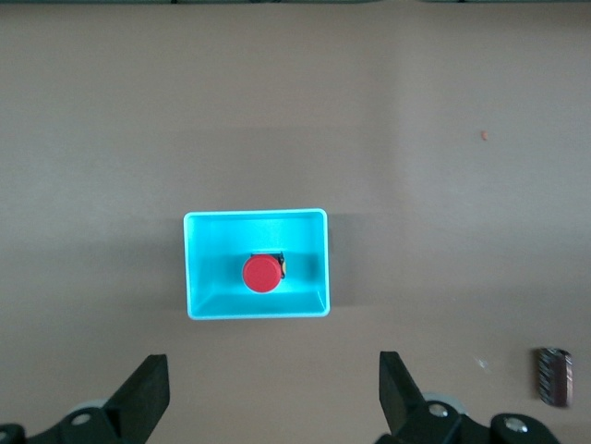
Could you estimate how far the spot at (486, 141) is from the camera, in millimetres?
about 425 millimetres
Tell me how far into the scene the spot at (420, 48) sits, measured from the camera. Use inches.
about 16.6 inches
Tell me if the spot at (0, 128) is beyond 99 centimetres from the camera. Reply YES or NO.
NO
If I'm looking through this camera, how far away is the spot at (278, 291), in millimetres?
about 434 millimetres
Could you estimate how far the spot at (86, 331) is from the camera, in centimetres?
about 43.4 centimetres
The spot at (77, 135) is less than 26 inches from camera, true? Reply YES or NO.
YES
